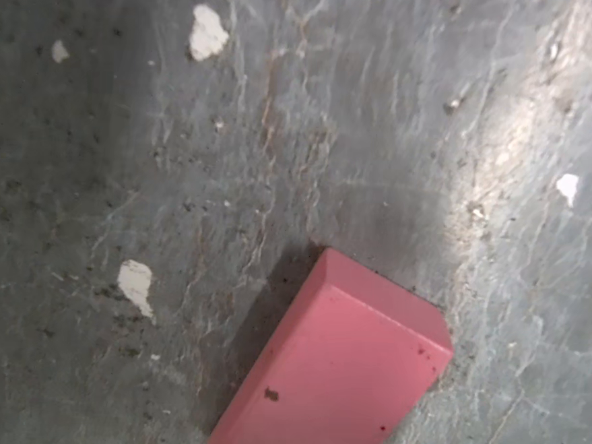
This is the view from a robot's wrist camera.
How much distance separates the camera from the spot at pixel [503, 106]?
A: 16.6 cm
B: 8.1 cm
B
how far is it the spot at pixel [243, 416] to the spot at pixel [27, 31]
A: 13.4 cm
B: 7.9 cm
B
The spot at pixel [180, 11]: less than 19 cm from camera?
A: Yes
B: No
A
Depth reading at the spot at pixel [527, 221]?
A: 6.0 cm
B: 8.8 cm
B
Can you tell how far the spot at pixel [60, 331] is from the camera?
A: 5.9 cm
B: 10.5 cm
B
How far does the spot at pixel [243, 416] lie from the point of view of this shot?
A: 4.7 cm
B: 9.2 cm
B
